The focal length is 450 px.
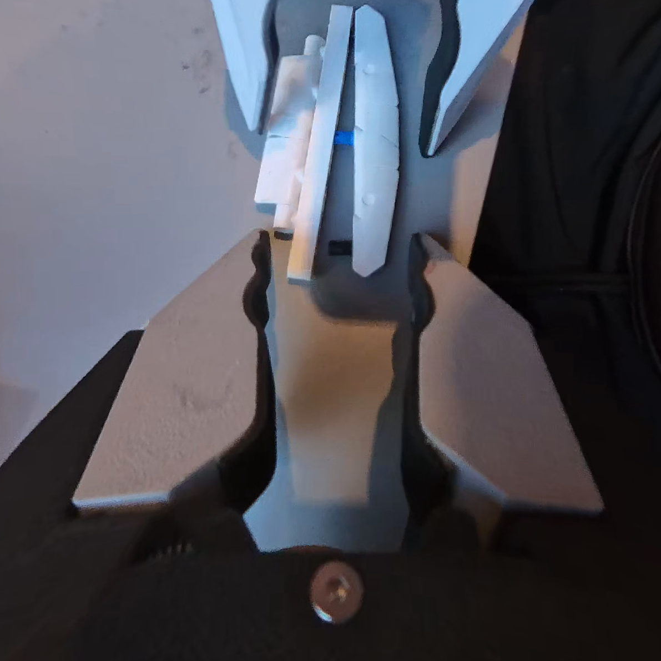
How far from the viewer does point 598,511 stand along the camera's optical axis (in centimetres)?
6.4

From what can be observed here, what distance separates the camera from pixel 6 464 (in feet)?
0.234

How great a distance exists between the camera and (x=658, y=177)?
229 mm

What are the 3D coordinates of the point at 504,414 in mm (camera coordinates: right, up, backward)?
(29, -13, -76)

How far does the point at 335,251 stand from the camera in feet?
0.493

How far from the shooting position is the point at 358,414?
149 mm

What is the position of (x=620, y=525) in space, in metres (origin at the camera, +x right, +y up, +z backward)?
(0.039, -0.025, -0.062)

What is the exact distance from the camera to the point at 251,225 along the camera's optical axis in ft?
0.505

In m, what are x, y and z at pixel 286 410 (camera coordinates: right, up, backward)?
(-0.014, -0.024, -0.150)

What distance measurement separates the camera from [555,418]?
0.248 feet

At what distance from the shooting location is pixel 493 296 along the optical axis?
102 mm

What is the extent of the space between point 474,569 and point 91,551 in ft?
0.155

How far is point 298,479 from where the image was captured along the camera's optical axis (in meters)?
0.149
